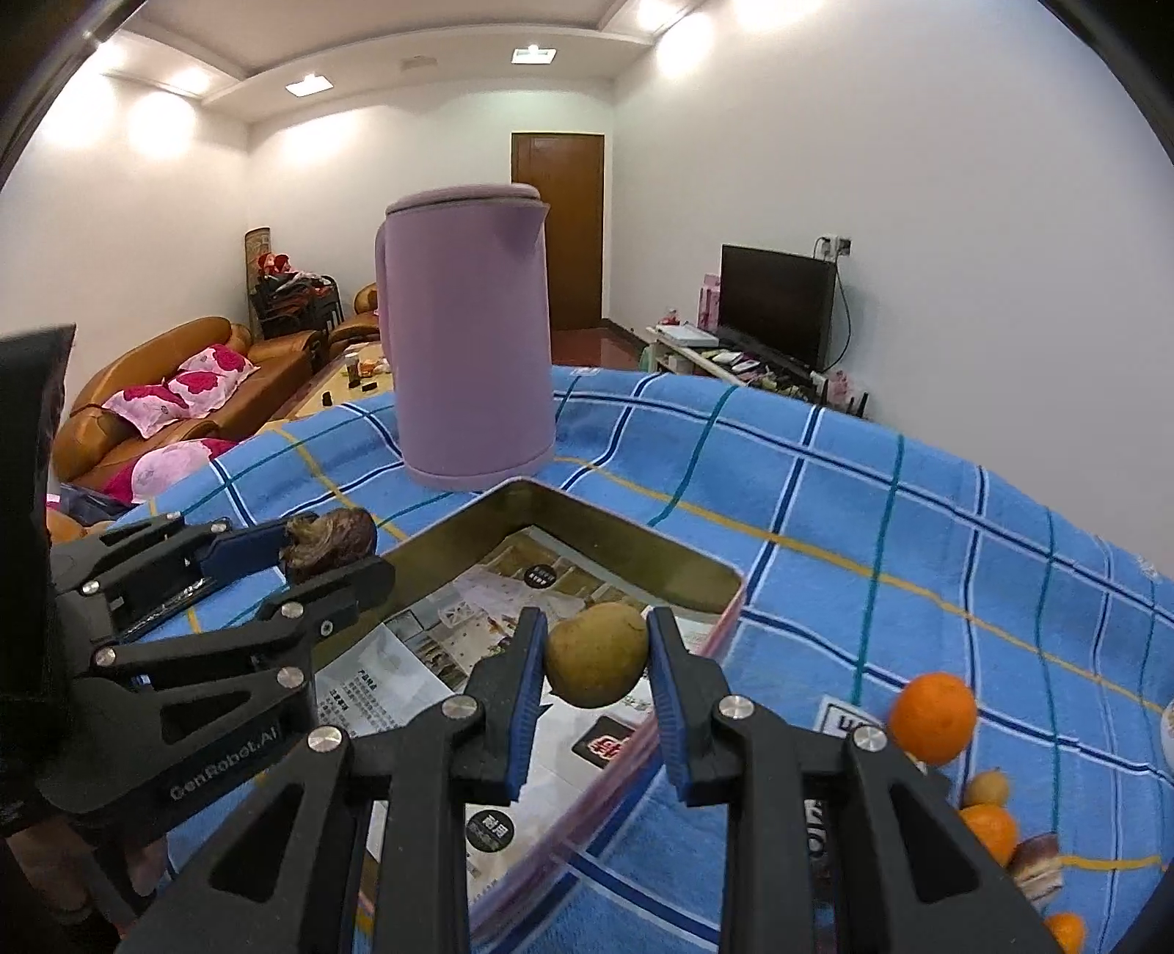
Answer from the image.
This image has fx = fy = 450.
**Question:** Suppose the tall pink kettle is to be moved into the television's column of the photo. Is the needed shift toward the right?
**Answer:** Yes.

**Question:** In Hebrew reading order, which of the television or the yellow-green fruit seen at (596,654) would be read first?
**Answer:** The television.

**Question:** Would the television need a longer hook than the tall pink kettle to pull it in to the camera?
**Answer:** Yes.

